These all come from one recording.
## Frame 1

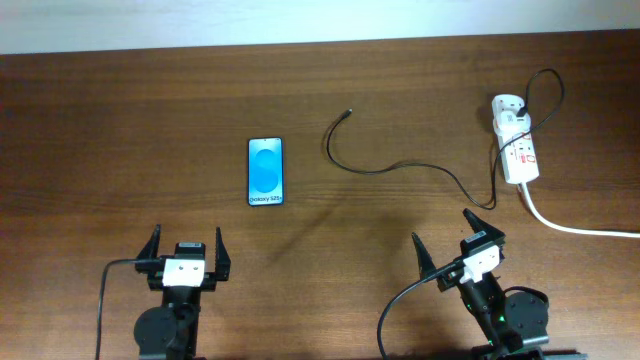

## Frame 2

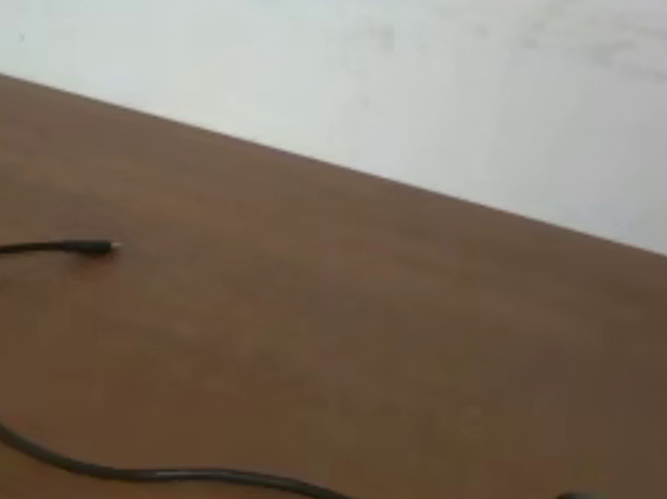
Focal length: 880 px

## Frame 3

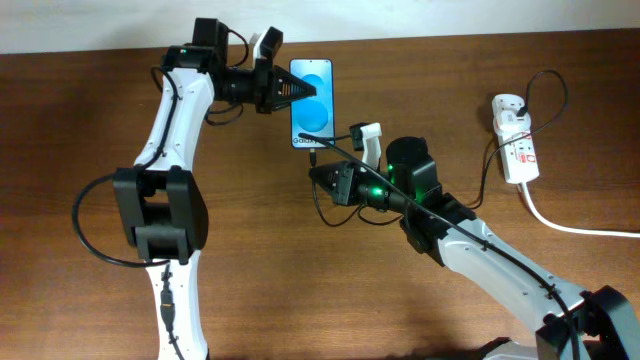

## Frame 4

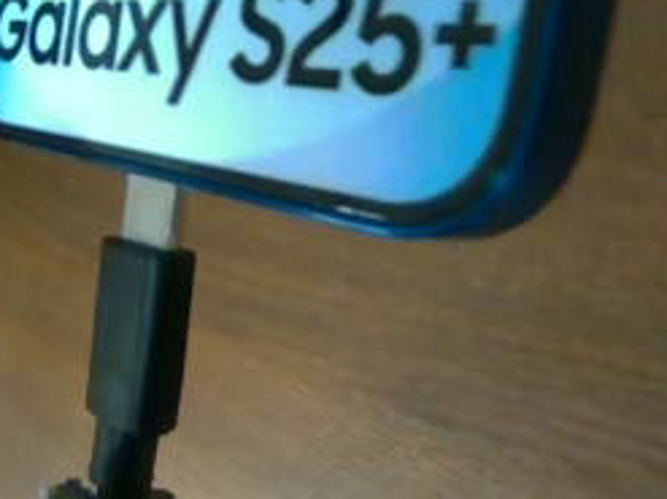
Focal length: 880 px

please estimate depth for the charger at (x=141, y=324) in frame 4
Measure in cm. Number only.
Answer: 8.7
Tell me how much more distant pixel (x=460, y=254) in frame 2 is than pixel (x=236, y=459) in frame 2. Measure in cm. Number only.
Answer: 20.6
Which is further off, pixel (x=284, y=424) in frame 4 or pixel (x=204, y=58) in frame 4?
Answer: pixel (x=284, y=424) in frame 4
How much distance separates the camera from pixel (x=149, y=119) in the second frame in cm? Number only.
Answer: 64.1
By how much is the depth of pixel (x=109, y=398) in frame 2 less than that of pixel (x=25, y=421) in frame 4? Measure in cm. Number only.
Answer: 10.1
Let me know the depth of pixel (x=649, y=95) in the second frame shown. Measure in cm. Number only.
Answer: 59.2
